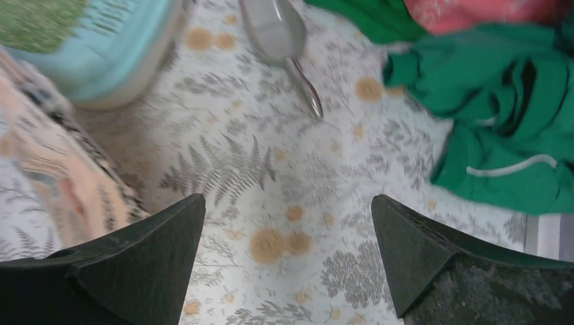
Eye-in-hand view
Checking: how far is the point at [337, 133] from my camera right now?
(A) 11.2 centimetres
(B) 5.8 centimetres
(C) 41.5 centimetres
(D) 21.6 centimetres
C
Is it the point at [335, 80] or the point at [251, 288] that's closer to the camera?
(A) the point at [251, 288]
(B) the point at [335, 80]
A
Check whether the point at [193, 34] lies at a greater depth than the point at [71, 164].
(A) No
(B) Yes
B
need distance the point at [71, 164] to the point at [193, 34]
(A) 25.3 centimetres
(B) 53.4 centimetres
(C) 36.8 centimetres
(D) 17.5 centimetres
A
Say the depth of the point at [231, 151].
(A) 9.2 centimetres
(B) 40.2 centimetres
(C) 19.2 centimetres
B
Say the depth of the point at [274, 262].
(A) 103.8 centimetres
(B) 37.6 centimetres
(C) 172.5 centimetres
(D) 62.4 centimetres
B
